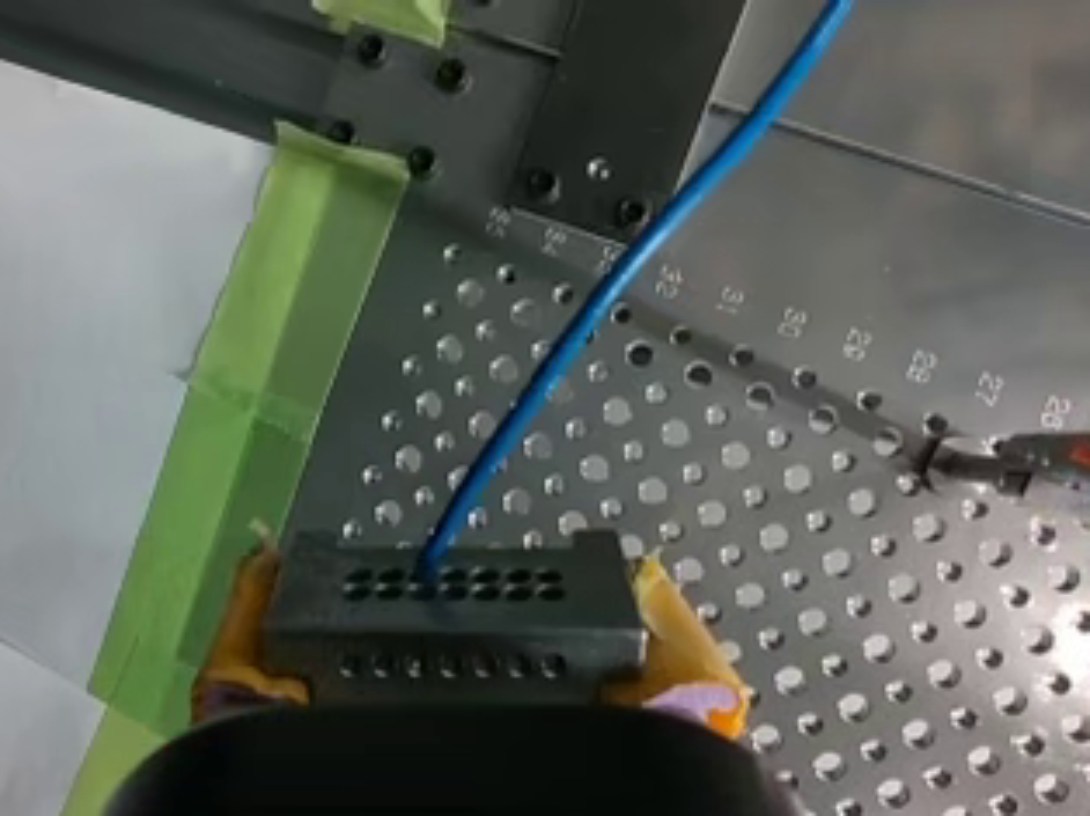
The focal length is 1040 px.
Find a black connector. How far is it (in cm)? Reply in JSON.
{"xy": [453, 605], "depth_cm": 11.6}
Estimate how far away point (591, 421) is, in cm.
34.3
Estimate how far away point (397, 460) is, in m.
0.36
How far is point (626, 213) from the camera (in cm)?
33.5
